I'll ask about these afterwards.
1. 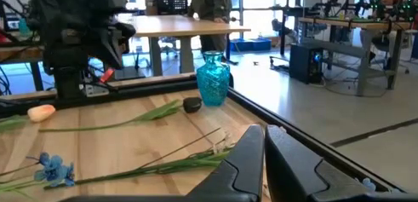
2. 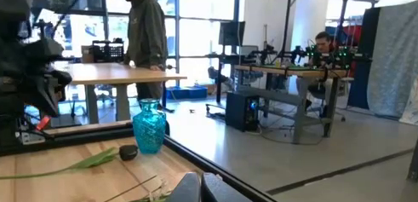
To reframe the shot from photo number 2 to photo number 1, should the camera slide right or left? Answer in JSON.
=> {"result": "left"}
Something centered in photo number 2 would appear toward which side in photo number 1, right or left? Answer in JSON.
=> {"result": "right"}
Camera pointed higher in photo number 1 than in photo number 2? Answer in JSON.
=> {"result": "no"}
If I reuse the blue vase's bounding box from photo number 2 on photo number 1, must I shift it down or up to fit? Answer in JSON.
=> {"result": "up"}
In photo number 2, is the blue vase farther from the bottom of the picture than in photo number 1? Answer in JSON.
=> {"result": "no"}
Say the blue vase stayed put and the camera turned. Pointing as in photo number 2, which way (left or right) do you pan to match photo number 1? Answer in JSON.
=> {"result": "left"}
